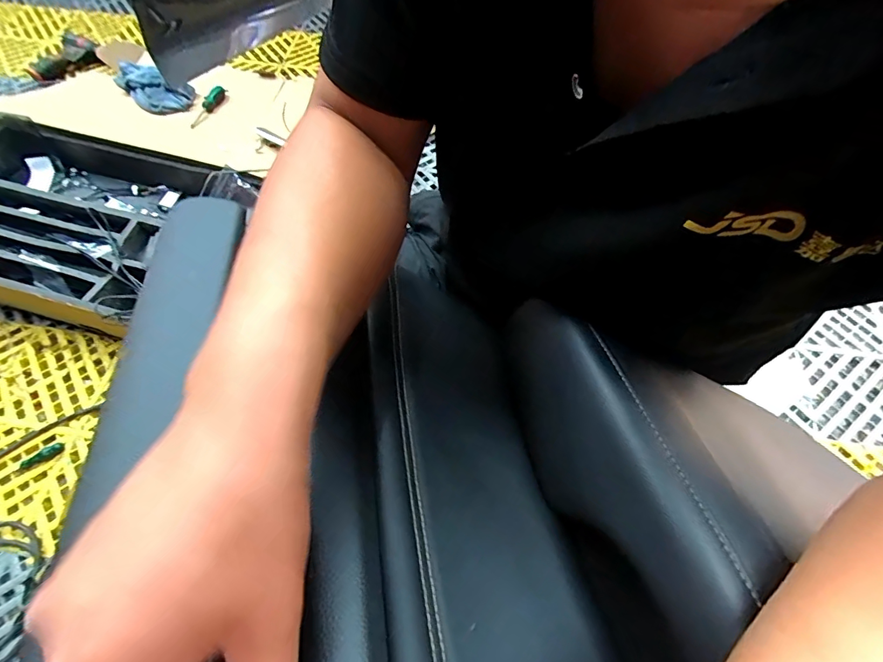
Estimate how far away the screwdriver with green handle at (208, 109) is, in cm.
121.9
